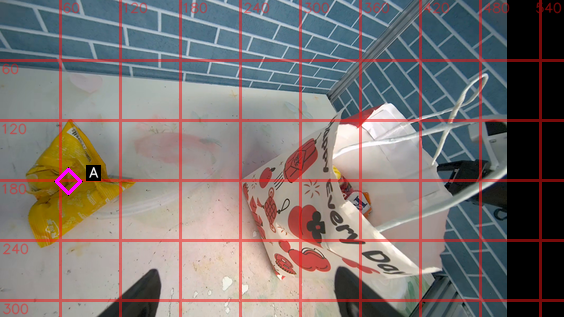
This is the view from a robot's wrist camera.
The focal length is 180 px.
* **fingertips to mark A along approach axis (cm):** 16.6
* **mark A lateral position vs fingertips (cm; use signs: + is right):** -25.4
